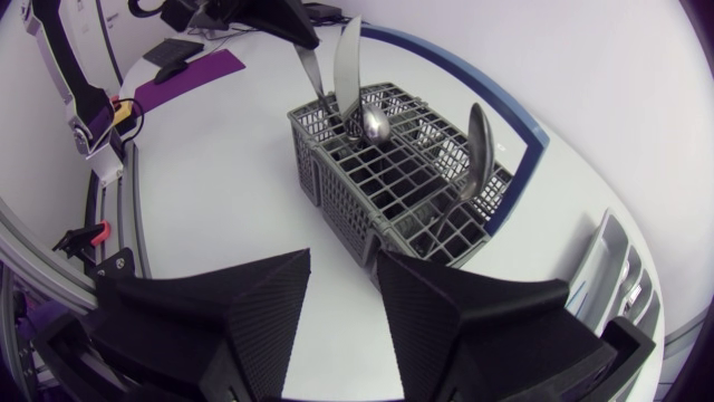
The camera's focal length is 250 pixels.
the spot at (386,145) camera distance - 233 millimeters.
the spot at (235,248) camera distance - 285 millimeters.
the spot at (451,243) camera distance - 177 millimeters.
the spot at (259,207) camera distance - 325 millimeters.
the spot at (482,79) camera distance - 136 millimeters.
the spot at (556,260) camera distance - 280 millimeters.
